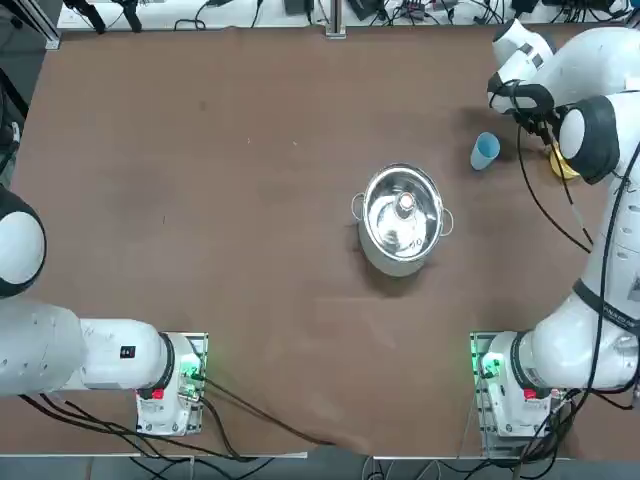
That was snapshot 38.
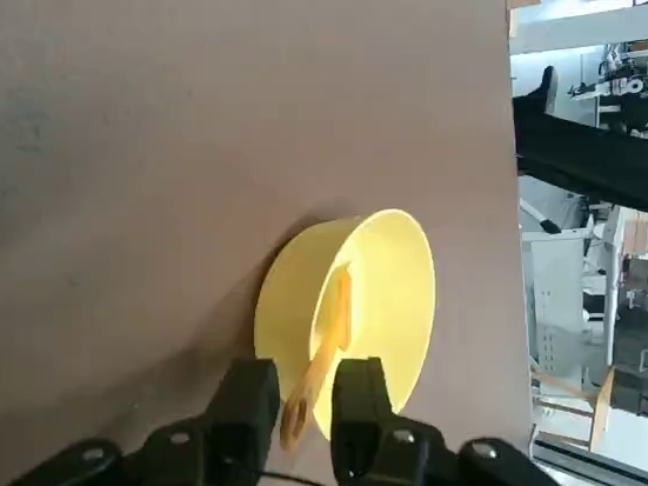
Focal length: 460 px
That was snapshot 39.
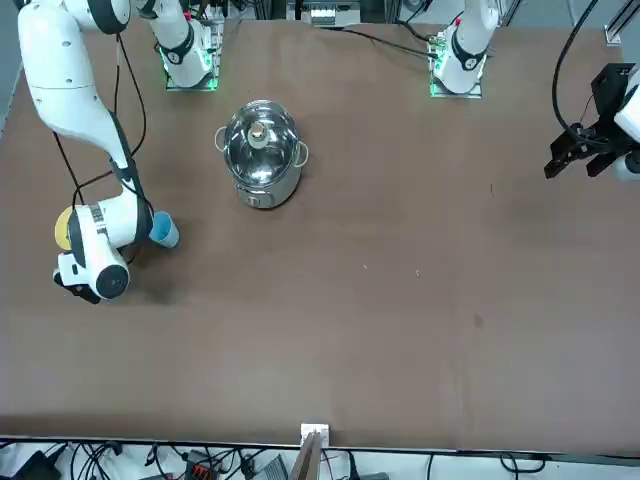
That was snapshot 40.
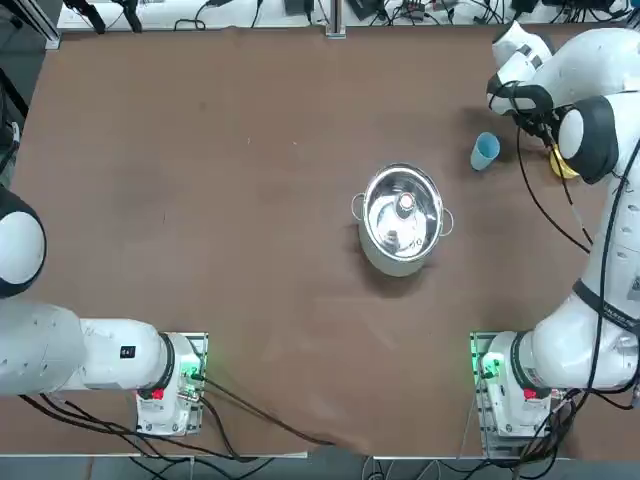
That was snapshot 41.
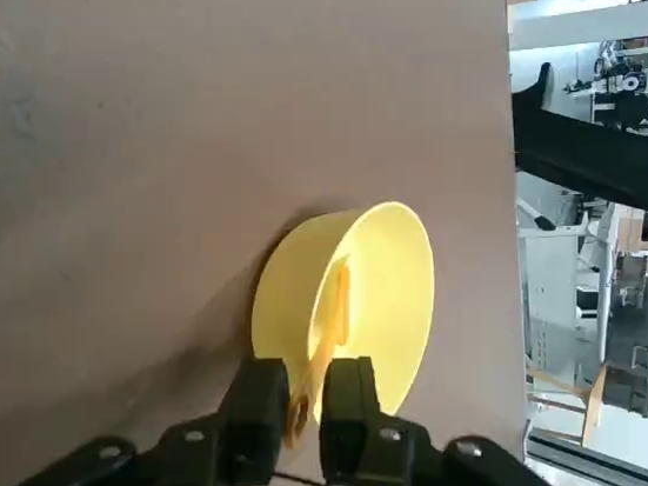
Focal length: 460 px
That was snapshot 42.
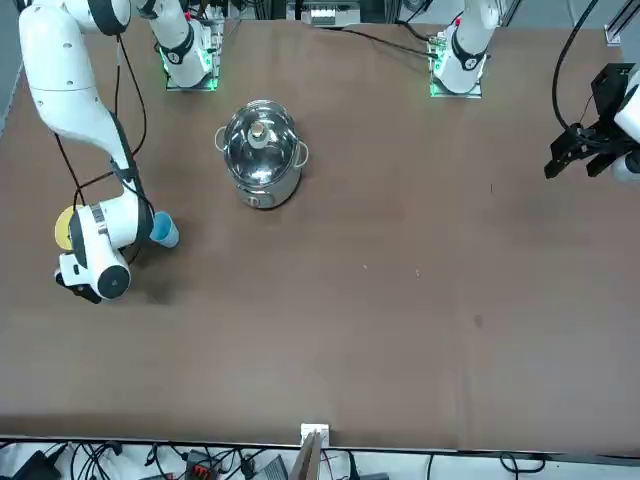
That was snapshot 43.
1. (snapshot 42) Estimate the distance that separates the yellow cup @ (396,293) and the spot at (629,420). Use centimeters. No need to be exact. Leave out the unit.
359
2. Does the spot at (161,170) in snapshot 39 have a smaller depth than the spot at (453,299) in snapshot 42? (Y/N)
Y
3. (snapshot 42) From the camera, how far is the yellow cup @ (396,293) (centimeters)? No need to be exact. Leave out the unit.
27
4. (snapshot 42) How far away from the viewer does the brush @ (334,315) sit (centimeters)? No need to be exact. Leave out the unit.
24
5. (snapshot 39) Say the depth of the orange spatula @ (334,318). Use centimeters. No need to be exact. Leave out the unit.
24
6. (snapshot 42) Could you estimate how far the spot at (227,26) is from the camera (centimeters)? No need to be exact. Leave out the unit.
18
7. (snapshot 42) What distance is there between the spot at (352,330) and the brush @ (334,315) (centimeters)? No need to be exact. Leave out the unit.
4
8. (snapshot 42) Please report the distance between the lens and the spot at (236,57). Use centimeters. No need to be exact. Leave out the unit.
19
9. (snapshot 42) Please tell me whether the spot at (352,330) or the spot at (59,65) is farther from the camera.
spot at (352,330)
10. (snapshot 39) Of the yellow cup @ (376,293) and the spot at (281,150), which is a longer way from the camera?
yellow cup @ (376,293)
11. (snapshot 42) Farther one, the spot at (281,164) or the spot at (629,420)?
spot at (629,420)
